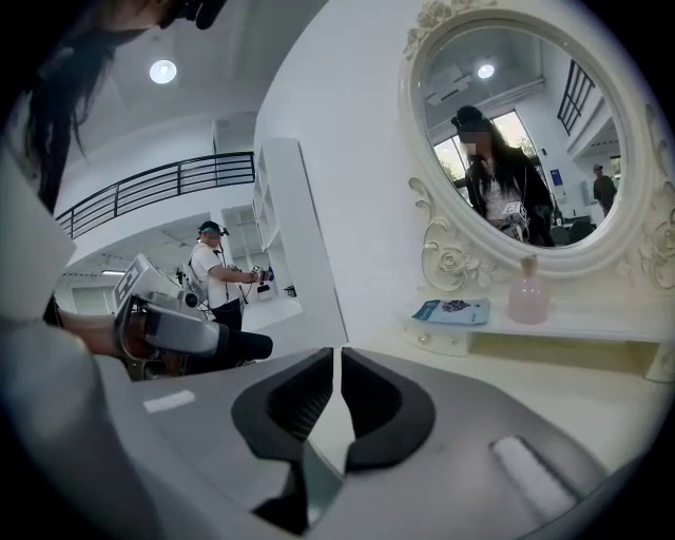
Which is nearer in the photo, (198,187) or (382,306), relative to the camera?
(382,306)

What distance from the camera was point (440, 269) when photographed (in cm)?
36.0

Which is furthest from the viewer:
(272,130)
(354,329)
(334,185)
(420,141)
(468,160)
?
(272,130)

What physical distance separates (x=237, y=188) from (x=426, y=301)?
3456 millimetres

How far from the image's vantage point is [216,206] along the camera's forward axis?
237.8cm

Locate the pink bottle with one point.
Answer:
[525, 293]

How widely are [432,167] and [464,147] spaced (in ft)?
0.32

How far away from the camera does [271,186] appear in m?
0.85

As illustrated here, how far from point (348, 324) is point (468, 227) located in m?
0.85

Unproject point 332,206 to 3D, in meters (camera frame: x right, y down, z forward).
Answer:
(-0.025, -0.317, 0.786)

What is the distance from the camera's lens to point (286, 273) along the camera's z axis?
1499 millimetres

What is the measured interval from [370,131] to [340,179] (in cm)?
26.3

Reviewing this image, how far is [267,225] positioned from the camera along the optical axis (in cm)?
140.6

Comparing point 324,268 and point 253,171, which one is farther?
point 253,171

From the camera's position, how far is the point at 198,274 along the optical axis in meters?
1.41

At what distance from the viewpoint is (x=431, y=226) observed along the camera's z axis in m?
0.36

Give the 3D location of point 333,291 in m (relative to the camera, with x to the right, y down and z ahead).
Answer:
(-0.024, 0.152, 1.007)

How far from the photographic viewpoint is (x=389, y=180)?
1.432ft
